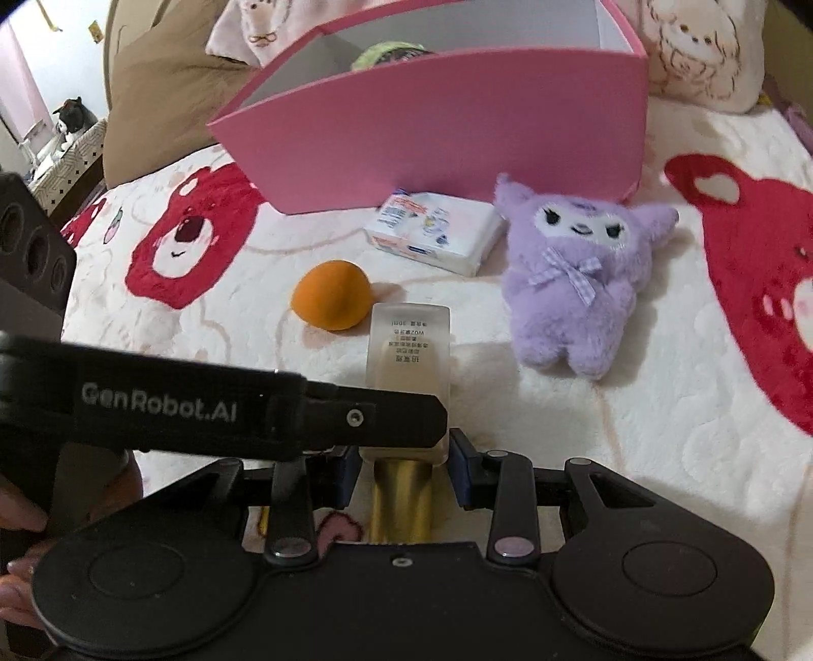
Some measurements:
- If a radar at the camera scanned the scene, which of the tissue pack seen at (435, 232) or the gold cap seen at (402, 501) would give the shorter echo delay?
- the gold cap
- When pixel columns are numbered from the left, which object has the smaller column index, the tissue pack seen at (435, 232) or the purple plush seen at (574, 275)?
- the tissue pack
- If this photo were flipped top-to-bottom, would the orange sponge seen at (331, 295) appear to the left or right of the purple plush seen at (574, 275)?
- left
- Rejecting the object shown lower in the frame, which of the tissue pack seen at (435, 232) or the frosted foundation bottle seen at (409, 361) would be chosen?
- the tissue pack
